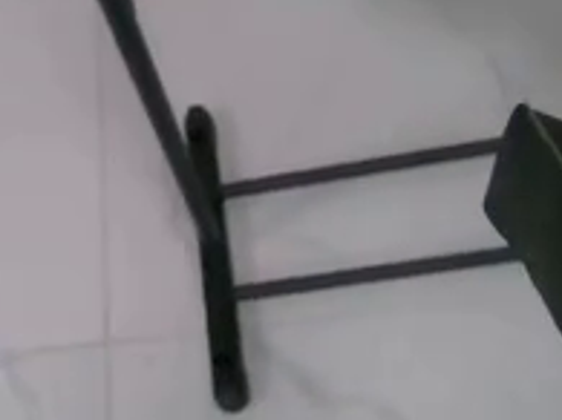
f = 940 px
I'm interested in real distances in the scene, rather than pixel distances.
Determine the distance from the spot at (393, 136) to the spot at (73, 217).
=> Somewhere around 0.408 m.
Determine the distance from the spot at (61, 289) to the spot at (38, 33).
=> Approximately 0.404 m.
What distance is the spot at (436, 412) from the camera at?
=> 1.042 m.
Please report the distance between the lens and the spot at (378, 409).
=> 1.045 m.
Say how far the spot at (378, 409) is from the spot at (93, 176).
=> 0.448 m or so.
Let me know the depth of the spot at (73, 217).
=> About 1.167 m.
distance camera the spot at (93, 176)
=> Approximately 1.193 m.
